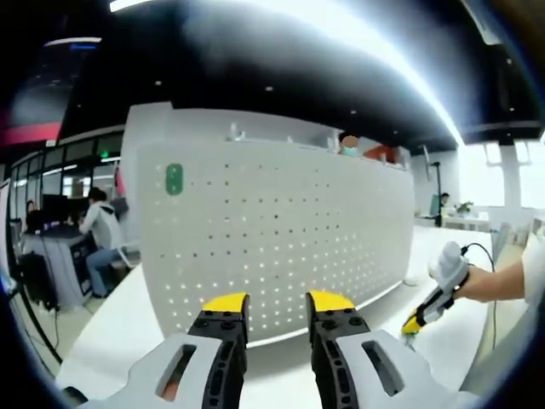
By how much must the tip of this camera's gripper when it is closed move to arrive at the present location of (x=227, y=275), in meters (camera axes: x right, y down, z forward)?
(-0.070, 0.054, 0.135)

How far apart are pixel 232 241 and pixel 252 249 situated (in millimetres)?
34

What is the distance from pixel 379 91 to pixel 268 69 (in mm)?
1694

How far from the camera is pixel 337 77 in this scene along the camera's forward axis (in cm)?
187.5

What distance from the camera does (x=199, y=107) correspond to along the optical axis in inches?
96.34

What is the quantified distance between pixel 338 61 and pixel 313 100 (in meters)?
0.918

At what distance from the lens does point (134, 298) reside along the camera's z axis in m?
0.370

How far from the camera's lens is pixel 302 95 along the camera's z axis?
7.651 feet

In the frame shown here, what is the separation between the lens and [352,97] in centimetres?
229.4

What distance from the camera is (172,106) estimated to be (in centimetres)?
222.1

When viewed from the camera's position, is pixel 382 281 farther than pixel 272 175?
Yes

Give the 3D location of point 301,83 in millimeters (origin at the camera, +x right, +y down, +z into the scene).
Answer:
(368, -1717, 2047)

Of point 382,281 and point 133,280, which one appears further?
point 133,280

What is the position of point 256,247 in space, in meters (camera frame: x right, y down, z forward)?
(-0.028, 0.061, 0.275)

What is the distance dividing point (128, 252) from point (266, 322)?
6.822 feet

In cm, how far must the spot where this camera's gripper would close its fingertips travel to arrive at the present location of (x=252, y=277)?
16.5

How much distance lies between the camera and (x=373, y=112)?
2.640 meters

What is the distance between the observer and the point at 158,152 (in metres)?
0.213

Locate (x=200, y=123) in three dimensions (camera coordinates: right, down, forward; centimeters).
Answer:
(-120.3, -136.7, 251.8)

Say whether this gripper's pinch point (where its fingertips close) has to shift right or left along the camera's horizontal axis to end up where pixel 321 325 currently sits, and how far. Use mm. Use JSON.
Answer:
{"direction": "right", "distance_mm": 23}

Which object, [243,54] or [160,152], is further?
[243,54]

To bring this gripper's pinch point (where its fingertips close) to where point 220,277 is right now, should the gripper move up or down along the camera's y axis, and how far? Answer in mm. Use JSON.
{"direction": "down", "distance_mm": 56}

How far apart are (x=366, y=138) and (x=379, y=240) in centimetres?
416.4

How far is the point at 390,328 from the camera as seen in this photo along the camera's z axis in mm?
272

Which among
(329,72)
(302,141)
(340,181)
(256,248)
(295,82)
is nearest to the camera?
(256,248)

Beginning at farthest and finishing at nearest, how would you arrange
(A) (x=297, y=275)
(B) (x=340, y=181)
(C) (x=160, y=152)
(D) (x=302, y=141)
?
(D) (x=302, y=141), (B) (x=340, y=181), (A) (x=297, y=275), (C) (x=160, y=152)

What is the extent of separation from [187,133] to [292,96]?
5.660ft
